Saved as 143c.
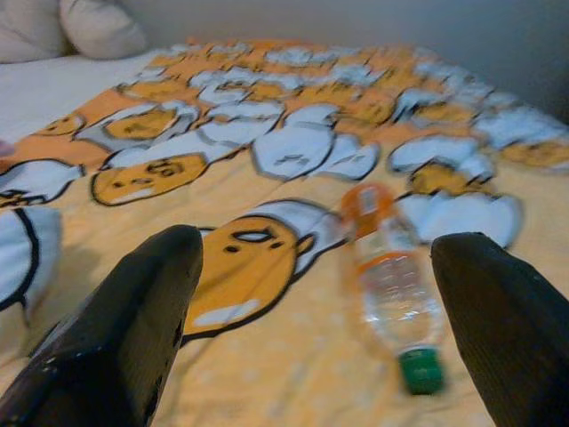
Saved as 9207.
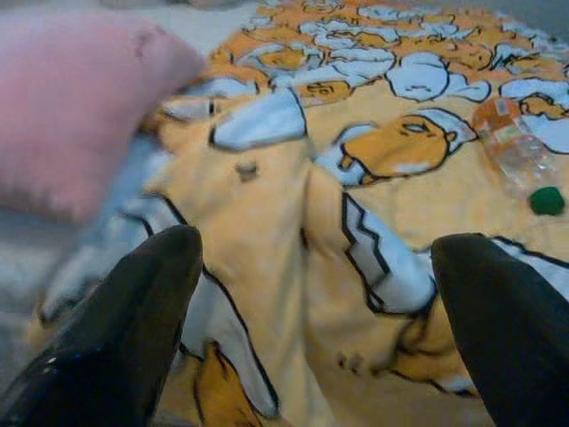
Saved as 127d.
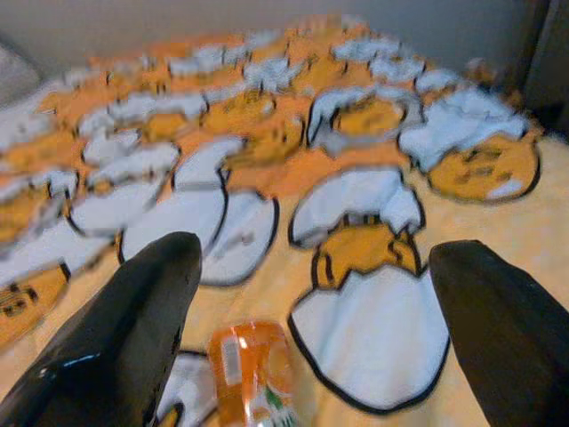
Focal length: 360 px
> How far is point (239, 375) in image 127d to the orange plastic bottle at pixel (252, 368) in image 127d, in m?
0.009 meters
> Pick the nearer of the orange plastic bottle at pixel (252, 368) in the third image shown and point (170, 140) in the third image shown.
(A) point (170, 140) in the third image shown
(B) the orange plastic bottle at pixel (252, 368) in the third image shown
B
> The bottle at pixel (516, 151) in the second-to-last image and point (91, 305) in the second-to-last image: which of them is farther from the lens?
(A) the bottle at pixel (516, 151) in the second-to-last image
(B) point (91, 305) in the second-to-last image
A
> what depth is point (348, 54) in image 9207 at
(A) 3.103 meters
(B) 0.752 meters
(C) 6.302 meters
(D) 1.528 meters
B
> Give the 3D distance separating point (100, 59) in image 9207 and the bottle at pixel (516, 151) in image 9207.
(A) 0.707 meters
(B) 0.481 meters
B
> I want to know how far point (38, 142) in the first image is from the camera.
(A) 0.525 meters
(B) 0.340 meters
A
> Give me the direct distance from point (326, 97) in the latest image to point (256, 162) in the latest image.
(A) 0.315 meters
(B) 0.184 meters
B
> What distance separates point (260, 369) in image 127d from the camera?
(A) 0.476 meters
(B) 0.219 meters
B
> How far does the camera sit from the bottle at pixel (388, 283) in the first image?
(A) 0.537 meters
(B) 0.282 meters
B
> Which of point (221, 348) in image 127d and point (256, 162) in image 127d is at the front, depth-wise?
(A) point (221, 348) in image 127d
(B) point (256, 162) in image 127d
A
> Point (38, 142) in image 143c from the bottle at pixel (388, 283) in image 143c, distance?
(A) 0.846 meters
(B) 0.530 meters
B
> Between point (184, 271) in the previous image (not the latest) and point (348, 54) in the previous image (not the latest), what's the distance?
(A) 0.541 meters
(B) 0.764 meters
B
